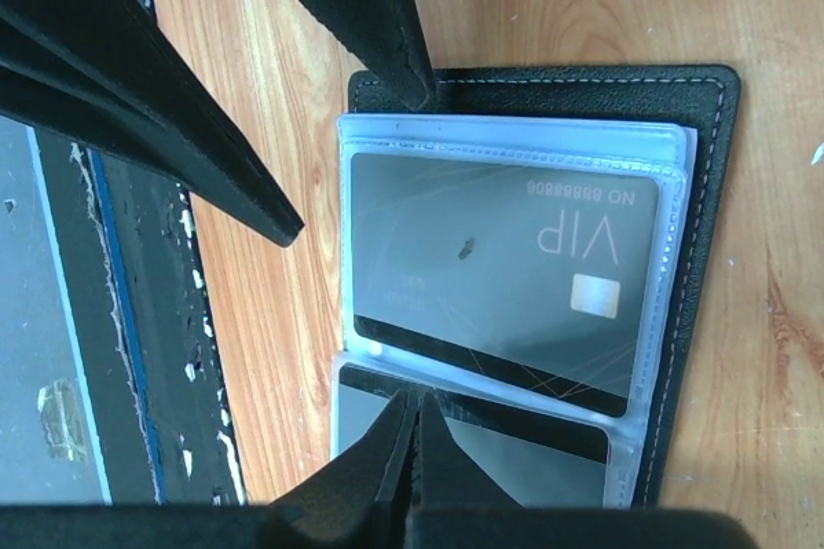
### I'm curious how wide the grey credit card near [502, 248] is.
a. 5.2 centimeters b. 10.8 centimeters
a

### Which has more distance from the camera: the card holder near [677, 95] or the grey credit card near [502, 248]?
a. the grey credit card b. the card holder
a

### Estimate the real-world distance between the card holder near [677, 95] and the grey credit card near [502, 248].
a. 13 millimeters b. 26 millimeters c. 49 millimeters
c

